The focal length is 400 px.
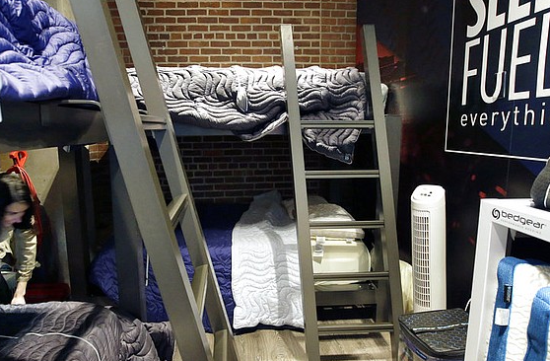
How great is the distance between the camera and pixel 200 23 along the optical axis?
11.7ft

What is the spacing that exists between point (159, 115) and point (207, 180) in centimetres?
233

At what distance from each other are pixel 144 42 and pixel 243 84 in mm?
936

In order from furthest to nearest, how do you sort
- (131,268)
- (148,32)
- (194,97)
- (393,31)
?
(148,32)
(393,31)
(194,97)
(131,268)

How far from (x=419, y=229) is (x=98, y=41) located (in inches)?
61.6

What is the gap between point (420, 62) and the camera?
2.28 m

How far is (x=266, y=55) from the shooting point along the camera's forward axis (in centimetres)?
368

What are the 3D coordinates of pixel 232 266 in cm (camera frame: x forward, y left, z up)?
(225, 25, -49)

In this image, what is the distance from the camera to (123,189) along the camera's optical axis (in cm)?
152

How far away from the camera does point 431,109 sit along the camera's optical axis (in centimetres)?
217

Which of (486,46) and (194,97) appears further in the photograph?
(194,97)

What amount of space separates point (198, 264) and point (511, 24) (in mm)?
1454

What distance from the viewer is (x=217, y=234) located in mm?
2539

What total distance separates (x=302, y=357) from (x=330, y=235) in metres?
0.67

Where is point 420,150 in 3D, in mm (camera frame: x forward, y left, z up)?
(2320, -825, 169)

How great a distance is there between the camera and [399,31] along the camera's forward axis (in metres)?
2.59

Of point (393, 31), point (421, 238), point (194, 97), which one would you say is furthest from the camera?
point (393, 31)

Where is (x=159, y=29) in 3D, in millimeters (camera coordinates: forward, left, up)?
(3520, 1029, 1337)

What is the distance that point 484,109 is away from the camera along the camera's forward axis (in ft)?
5.60

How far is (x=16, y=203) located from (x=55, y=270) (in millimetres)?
886

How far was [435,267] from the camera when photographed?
1845 millimetres

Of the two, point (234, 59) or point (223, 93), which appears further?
point (234, 59)

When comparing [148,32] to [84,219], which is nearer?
[84,219]
